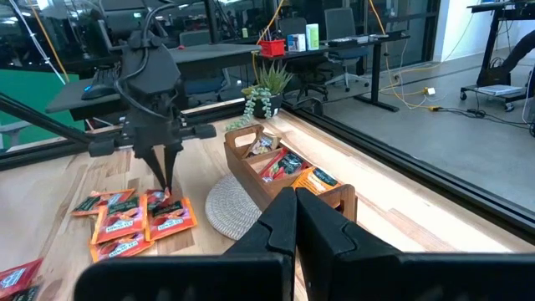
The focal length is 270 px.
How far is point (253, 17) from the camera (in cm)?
355.9
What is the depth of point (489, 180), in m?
1.769
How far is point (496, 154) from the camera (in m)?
2.051
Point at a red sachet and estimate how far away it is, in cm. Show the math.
Position in the image: (123, 247)
Edges: (91, 255), (147, 240)
Size in pixels = sqrt((147 - 91)^2 + (255 - 240)^2) = 58 px
Physical size ≈ 6.7 cm
Depth = focal length * physical size / size in pixels = 270 * 6.7 / 58 = 31.2 cm
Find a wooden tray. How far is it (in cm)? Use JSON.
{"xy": [246, 167], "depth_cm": 38.0}
